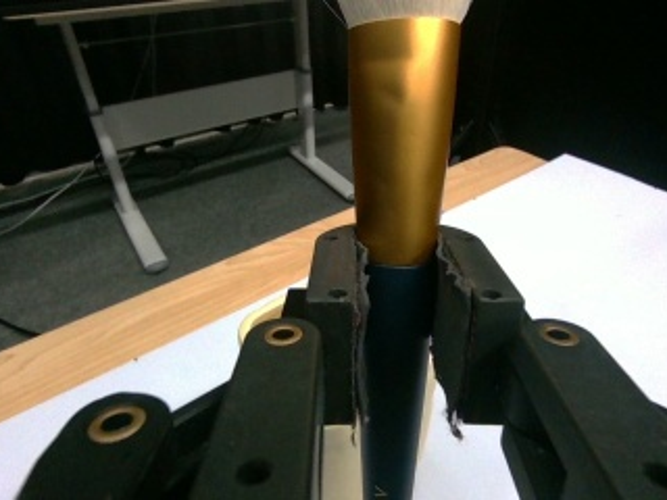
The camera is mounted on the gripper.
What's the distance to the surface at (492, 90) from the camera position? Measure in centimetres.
142 cm
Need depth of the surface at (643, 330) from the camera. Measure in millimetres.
366 mm
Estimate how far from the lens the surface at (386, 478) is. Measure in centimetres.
11 cm
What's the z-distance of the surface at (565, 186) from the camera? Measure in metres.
0.55 m
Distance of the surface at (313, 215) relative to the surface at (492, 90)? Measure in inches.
29 in
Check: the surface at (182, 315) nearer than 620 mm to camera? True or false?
true
